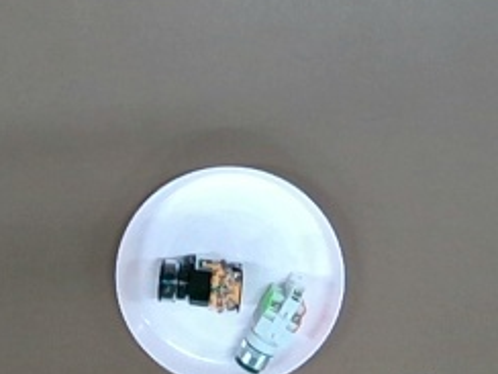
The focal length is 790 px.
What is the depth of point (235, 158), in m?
0.647
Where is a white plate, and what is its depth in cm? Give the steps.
Location: (229, 211)
Opposite edges: (117, 277), (343, 277)
Size in the image = 343 - 117 = 226 px
Physical size ≈ 18.4 cm
Distance = focal length × physical size / size in the image = 790 × 18.4 / 226 = 64.3 cm
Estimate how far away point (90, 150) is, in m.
0.651
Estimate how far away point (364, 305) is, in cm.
65.7
